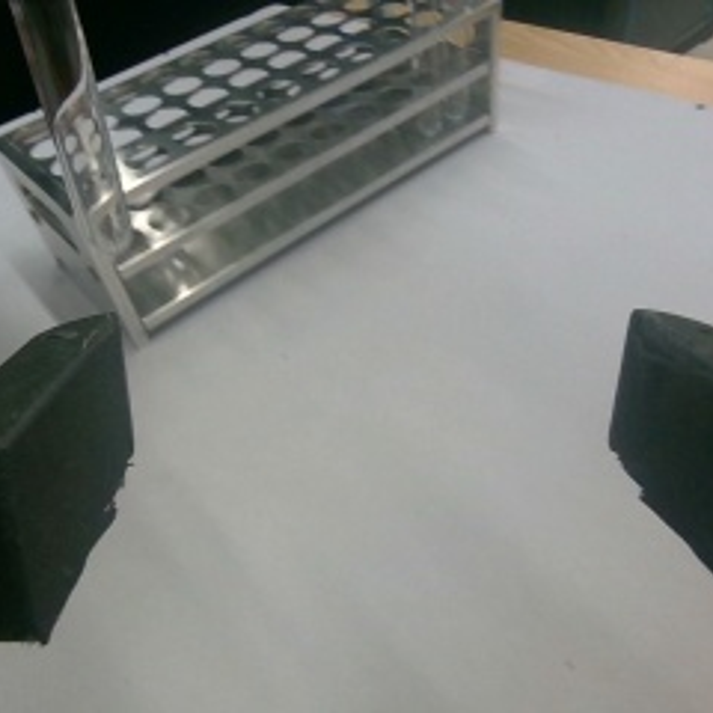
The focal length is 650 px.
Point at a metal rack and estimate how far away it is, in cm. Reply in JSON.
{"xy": [268, 129], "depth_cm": 28.0}
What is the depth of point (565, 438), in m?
0.227
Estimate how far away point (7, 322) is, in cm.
32.3
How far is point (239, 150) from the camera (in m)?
0.298
